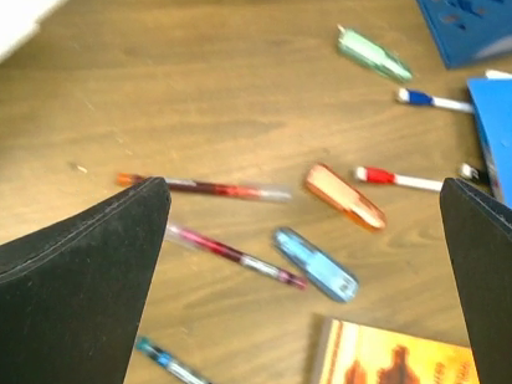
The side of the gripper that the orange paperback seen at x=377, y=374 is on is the right.
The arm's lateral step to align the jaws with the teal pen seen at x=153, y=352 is 12 cm to the left.
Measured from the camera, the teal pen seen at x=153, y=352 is 35 cm away.
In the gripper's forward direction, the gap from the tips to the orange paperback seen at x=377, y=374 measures 2 cm.
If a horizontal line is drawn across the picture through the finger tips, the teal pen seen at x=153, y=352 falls below it.
